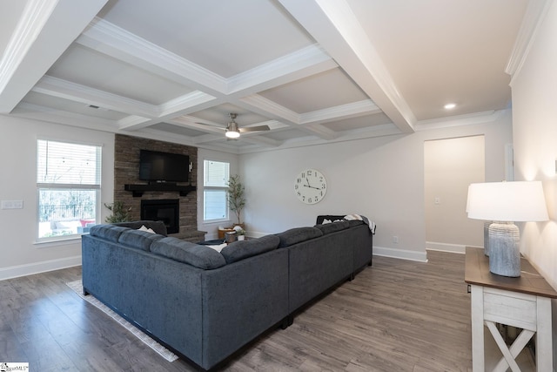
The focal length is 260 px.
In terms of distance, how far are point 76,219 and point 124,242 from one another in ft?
9.42

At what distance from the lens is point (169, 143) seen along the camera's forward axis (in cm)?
590

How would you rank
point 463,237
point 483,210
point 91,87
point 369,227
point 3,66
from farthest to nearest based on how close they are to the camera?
point 463,237 > point 369,227 > point 91,87 > point 3,66 > point 483,210

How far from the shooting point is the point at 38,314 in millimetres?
2684

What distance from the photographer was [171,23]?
6.86 ft

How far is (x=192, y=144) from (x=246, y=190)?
1980mm

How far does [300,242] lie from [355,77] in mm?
1758

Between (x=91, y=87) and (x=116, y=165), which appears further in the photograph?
(x=116, y=165)

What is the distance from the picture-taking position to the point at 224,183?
7.27m

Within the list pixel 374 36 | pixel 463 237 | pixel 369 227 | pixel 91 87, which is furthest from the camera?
pixel 463 237

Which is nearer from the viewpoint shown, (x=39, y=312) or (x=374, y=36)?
(x=374, y=36)

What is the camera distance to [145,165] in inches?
210

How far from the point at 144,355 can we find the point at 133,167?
4101 millimetres

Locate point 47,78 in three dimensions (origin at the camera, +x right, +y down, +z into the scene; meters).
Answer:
(-2.69, -1.25, 3.06)

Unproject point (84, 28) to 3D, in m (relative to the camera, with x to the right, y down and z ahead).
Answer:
(-1.40, -1.14, 1.90)

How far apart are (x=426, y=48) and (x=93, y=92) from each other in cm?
393

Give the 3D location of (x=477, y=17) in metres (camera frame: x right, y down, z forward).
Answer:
(1.55, -1.31, 2.05)

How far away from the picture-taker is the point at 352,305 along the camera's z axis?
297cm

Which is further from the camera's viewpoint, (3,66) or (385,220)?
(385,220)

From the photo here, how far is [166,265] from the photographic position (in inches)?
79.0

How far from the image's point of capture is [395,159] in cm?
514

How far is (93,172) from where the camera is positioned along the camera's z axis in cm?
479

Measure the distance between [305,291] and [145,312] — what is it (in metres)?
1.50
